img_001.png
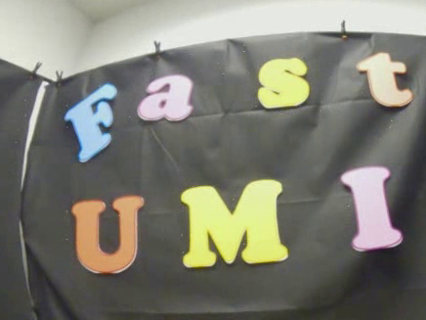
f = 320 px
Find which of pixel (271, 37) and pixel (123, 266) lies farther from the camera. Pixel (271, 37)
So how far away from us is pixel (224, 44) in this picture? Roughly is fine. About 1.3m
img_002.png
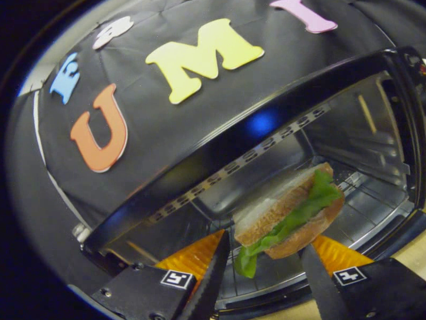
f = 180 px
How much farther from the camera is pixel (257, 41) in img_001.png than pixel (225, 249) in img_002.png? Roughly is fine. 1.1m
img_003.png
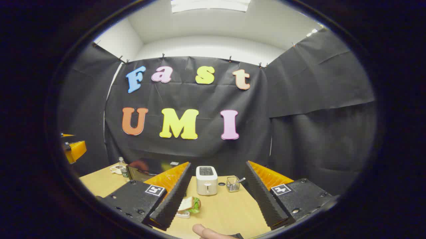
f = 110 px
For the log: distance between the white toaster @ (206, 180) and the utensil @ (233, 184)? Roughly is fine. About 0.2m
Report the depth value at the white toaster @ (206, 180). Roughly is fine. About 0.5m
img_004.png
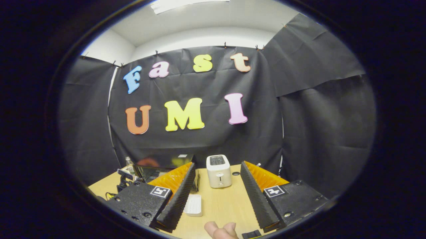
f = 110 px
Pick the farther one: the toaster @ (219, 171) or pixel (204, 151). Pixel (204, 151)
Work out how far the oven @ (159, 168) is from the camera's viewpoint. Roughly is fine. About 0.4m
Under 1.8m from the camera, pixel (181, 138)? Yes
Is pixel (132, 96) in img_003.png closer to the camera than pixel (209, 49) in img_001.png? Yes
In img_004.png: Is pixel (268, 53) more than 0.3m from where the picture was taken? Yes
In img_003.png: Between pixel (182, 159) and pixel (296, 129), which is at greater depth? Pixel (182, 159)
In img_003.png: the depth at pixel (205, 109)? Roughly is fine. About 1.0m
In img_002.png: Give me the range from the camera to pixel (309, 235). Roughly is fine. About 0.1m
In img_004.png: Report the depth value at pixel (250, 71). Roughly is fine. About 0.9m
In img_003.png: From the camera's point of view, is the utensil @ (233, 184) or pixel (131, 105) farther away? Pixel (131, 105)
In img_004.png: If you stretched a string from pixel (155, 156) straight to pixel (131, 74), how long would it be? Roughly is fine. About 1.1m
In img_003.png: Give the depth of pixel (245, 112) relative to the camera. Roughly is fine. About 1.0m
